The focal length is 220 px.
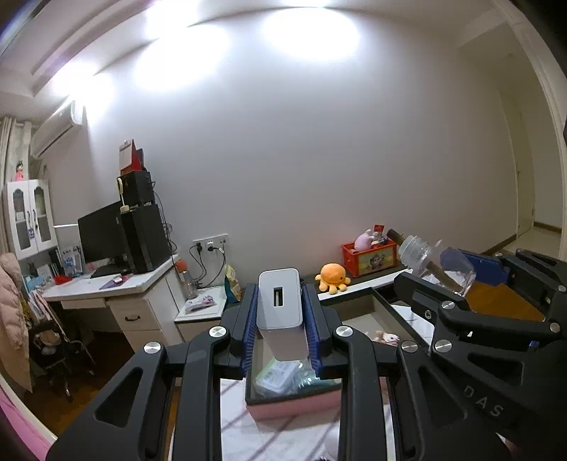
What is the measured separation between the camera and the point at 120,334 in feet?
5.178

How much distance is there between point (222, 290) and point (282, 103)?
4.197 ft

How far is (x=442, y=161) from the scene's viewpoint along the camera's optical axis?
4.533ft

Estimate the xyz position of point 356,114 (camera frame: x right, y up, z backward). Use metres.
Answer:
(0.547, 0.832, -1.288)

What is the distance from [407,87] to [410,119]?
0.307 metres

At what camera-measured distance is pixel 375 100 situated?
1.271m

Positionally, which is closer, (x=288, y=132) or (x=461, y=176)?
(x=288, y=132)

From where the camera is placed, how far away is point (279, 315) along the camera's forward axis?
102mm

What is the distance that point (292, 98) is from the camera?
1249 mm

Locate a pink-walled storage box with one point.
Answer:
(291, 407)

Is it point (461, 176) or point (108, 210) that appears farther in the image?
point (461, 176)

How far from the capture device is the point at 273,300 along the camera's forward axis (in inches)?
4.30

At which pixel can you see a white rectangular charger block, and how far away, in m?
[281, 312], 0.103 m

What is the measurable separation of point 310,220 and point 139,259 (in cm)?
108.1

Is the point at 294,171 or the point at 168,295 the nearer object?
the point at 168,295

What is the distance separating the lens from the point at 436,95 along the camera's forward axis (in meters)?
1.261

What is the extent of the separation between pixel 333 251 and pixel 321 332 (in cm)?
142.7

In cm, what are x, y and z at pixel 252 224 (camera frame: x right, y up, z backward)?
(-16.4, 5.7, -139.1)

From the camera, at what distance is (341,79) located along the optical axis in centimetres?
123.1
